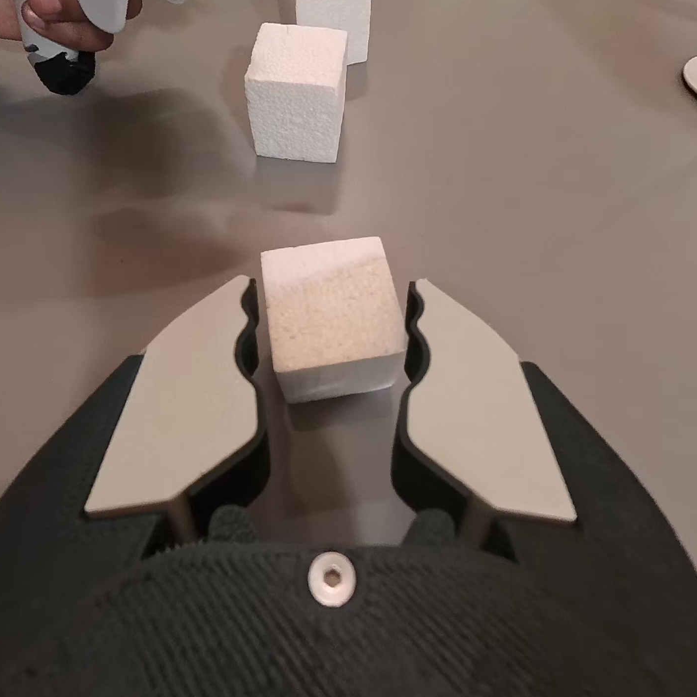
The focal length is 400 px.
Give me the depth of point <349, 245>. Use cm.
~14.4 cm.
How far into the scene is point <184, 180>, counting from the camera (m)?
~0.217 m.
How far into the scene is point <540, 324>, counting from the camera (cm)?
~19.7 cm.
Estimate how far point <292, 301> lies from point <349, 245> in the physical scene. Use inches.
~1.2 in.
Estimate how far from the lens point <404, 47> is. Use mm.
~269 mm.
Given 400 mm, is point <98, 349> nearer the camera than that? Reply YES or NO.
YES.
